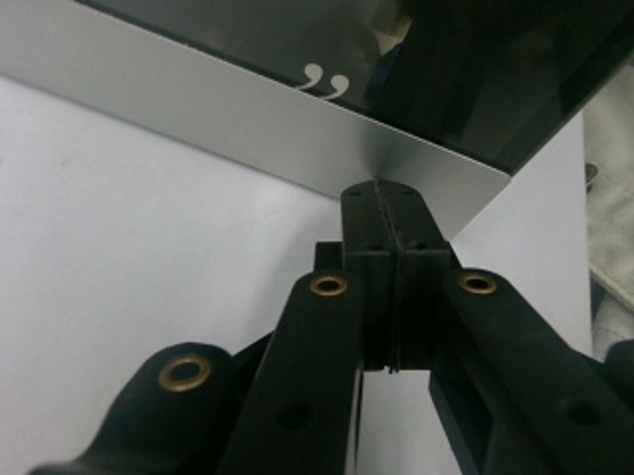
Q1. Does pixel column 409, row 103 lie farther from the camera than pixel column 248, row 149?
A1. nope

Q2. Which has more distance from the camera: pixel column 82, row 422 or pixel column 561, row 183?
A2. pixel column 561, row 183

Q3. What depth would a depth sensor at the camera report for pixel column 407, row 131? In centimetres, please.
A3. 8.5 cm

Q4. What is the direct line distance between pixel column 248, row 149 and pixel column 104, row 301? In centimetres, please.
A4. 4.7 cm

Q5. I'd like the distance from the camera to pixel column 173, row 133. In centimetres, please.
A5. 10.9 cm

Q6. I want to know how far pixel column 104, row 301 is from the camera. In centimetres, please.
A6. 9.7 cm

